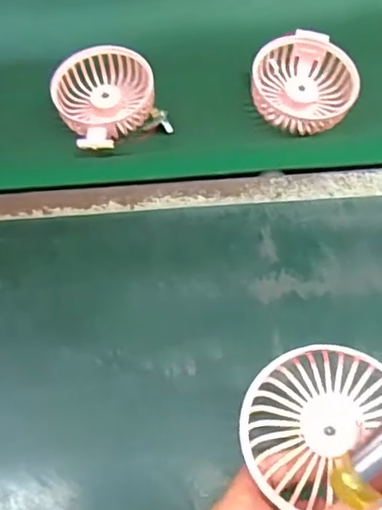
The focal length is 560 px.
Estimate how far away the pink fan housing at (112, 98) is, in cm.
50.1
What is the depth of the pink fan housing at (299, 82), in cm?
49.3
